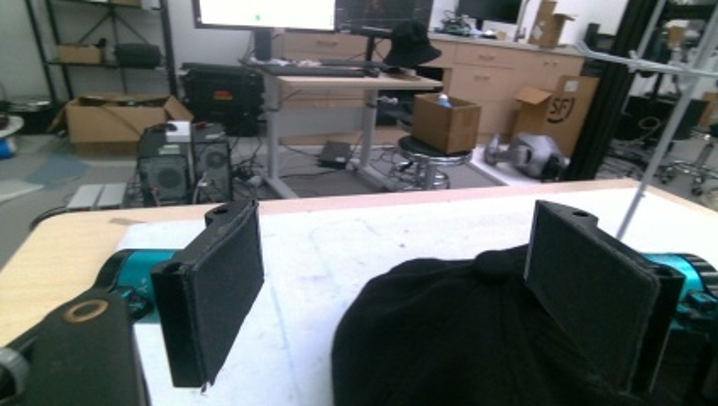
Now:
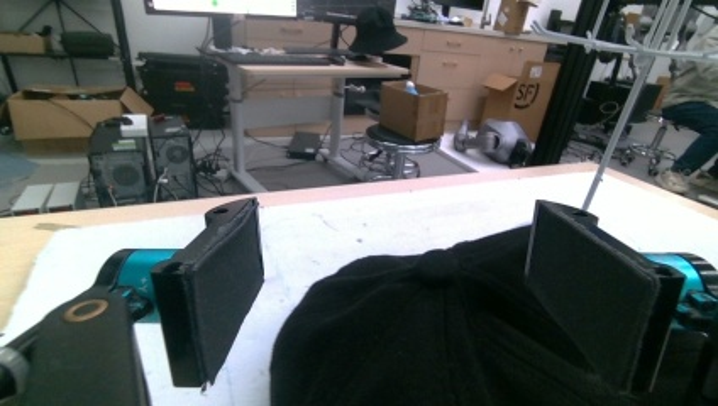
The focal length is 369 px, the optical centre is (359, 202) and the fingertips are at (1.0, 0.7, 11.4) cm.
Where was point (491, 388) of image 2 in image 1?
[545, 375]
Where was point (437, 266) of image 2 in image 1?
[494, 264]
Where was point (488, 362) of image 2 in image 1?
[539, 351]
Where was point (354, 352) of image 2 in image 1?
[419, 337]
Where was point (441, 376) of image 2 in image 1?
[500, 359]
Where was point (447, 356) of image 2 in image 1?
[505, 343]
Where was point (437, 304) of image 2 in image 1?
[494, 297]
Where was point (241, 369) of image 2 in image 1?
[299, 356]
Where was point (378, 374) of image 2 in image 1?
[443, 356]
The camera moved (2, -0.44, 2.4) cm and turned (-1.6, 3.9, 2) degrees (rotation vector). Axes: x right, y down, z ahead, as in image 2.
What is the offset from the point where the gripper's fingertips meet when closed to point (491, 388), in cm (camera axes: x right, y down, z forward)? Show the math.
In image 1: (545, 375)
Lens distortion: small
With the camera's turn undone = (545, 375) rotated by (1.6, -3.9, -2) degrees = (518, 352)
Parallax in y = 352 - 388 = -36 px
Pixels from centre = 352 - 202 = 150 px
Depth = (focal length * move down - pixels from centre * move ahead) / parallax = (369 * (-0.44) - 150 * 2.4) / (-36) = (-162.36 - 360) / (-36) = -522.36 / (-36) = 14.5 cm
Right of the camera = (x - centre x) * depth / focal length = (491 - 359) * 14.5 / 369 = 5.2 cm
Down from the camera = (y - centre y) * depth / focal length = (388 - 202) * 14.5 / 369 = 7.3 cm
Offset = (right, down, depth) - fingertips = (5.2, 7.3, 14.5) - (1.0, 0.7, 11.4) = (4.2, 6.6, 3.1) cm
Between the fingers? no
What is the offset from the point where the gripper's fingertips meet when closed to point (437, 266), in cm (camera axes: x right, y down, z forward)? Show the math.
In image 1: (494, 264)
Lens distortion: small
With the camera's turn undone = (494, 264) rotated by (1.6, -3.9, -2) degrees = (468, 248)
Parallax in x = 468 - 437 = 31 px
Pixels from centre = 468 - 359 = 109 px
Depth = (focal length * move right - pixels from centre * move ahead) / parallax = (369 * 2 - 109 * 2.4) / 31 = (738 - 261.6) / 31 = 476.4 / 31 = 15.4 cm
Right of the camera = (x - centre x) * depth / focal length = (437 - 359) * 15.4 / 369 = 3.3 cm
Down from the camera = (y - centre y) * depth / focal length = (266 - 202) * 15.4 / 369 = 2.7 cm
Offset = (right, down, depth) - fingertips = (3.3, 2.7, 15.4) - (1.0, 0.7, 11.4) = (2.3, 2.0, 4.0) cm
Between the fingers? no
